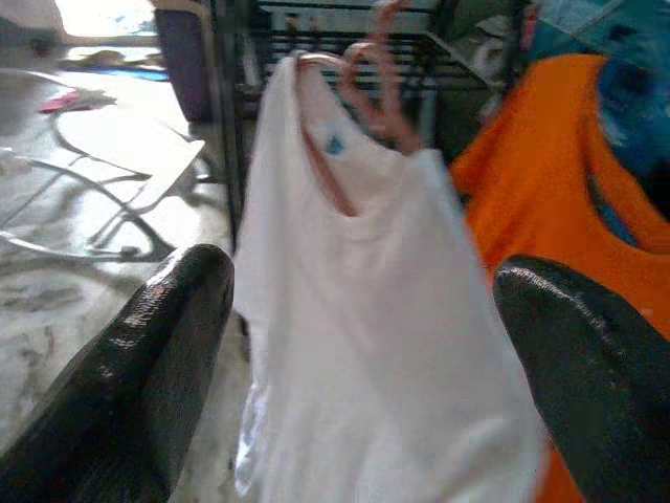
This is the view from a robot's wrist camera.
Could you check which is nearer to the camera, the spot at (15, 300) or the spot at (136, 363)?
The spot at (136, 363), by the look of it.
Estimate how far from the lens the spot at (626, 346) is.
That's 6.6 cm.
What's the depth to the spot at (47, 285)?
Its depth is about 105.0 cm.
